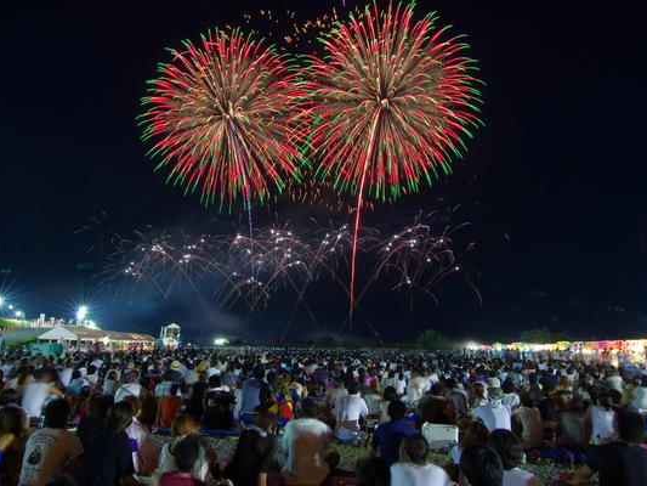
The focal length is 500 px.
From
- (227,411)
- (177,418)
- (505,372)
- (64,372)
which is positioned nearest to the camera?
(177,418)

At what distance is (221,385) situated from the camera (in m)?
12.4

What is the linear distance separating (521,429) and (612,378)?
27.4 ft

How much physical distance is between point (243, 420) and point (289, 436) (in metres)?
5.23

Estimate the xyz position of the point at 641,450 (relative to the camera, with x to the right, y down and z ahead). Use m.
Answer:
(2.82, 1.84, 4.44)

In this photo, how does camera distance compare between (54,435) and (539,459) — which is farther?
(539,459)

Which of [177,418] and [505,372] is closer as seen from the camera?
[177,418]

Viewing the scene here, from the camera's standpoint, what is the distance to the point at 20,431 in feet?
16.3

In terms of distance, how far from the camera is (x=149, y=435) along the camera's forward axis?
21.0ft

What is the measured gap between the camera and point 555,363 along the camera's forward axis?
26780 mm

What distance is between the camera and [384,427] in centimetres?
637

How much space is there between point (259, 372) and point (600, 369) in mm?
17969

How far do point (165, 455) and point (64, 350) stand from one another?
3740 cm

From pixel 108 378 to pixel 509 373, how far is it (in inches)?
543

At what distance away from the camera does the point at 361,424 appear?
1049cm

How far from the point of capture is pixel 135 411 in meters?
6.64

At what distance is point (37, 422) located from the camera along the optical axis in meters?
9.25

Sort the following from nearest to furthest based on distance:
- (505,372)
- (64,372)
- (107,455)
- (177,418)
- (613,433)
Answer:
1. (107,455)
2. (177,418)
3. (613,433)
4. (64,372)
5. (505,372)

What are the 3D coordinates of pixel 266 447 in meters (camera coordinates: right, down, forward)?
(-0.60, 2.16, 5.27)

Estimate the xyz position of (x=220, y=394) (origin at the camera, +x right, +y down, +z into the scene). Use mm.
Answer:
(-2061, 3018, 9945)

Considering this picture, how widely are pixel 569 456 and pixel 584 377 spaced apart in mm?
7381

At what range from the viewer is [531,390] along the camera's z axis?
1337 centimetres

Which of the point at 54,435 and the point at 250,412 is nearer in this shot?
the point at 54,435
